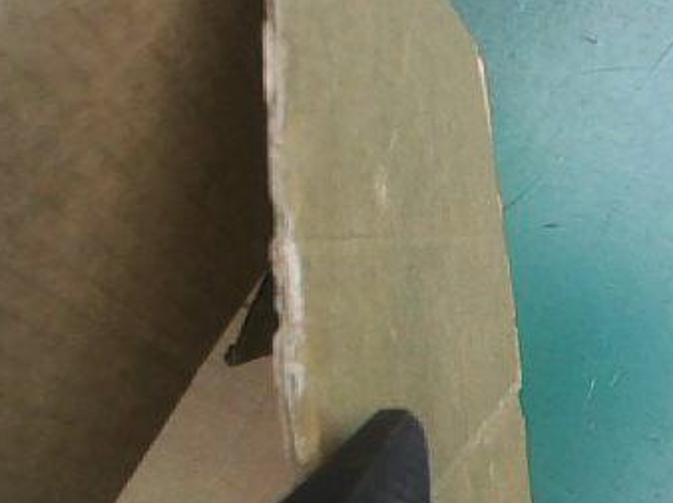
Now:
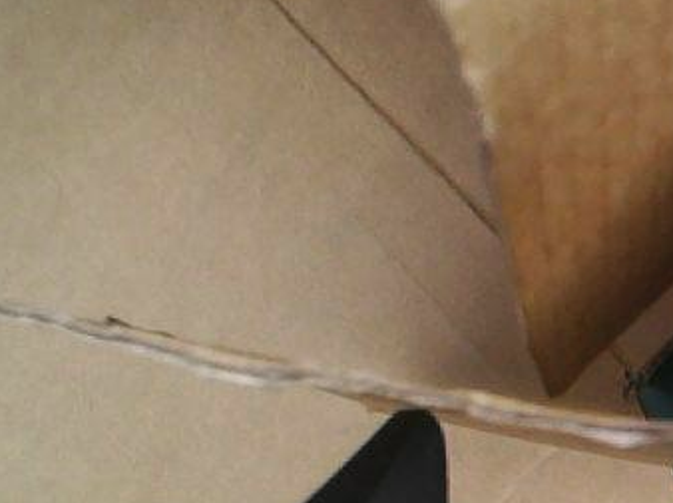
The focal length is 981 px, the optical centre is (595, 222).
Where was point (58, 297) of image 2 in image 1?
out of view
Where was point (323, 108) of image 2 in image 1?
out of view
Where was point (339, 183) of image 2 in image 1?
out of view
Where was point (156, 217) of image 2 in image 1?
out of view
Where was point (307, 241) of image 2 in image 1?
out of view
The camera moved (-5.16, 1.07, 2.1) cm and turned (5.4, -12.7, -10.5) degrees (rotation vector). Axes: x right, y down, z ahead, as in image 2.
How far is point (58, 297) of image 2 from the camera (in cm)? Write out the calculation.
In image 1: out of view, so can't triangulate
Depth by eye ≈ 30.9 cm
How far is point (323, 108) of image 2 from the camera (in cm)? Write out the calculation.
In image 1: out of view, so can't triangulate
Depth by eye ≈ 30.3 cm
